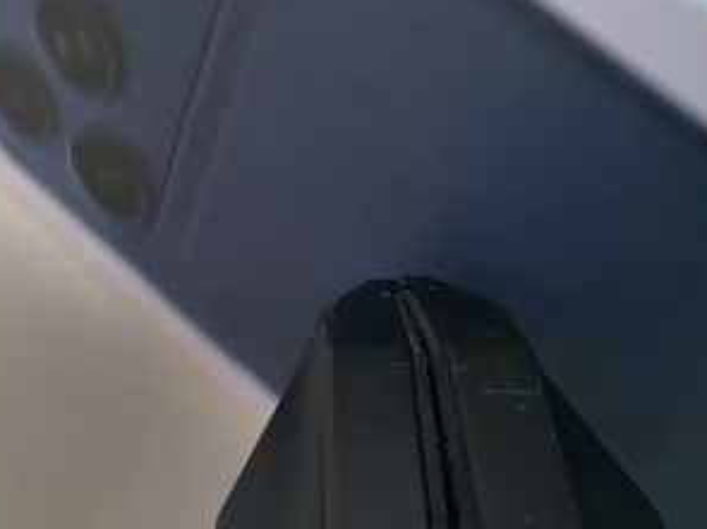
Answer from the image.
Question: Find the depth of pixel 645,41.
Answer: 7.4 centimeters.

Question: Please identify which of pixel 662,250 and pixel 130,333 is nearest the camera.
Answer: Pixel 662,250.

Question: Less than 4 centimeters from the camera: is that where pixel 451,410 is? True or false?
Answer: False.

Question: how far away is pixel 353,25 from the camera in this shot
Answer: 8.6 centimeters.

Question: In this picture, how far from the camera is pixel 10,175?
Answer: 13.8 centimeters.

